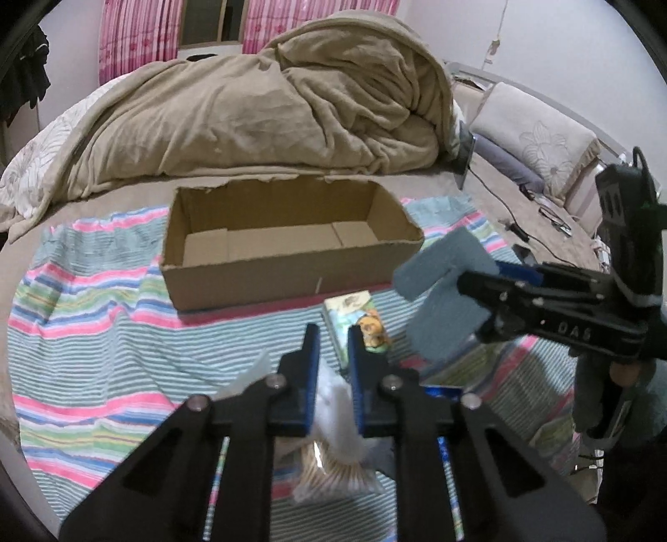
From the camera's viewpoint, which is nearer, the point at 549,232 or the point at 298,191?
the point at 298,191

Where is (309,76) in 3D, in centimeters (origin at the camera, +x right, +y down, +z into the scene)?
(-4.8, -41.0, 42.9)

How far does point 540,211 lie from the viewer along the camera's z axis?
0.701m

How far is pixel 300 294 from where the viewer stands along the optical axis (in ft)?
0.837

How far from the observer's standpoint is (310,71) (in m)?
0.436

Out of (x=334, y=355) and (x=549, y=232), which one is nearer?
(x=334, y=355)

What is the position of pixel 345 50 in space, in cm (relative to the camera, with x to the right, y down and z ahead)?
(2.9, -45.8, 38.8)

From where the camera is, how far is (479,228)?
0.418 meters

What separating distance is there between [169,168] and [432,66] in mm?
608

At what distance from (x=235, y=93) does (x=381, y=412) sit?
21.19 inches

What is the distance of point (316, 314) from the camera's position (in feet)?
0.811

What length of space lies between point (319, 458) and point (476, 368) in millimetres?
184

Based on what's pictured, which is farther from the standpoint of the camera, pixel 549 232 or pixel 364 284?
pixel 549 232

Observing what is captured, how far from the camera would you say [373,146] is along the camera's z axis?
51.5 cm

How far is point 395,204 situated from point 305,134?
0.271 m

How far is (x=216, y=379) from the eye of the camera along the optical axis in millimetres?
185

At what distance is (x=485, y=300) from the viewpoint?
149mm
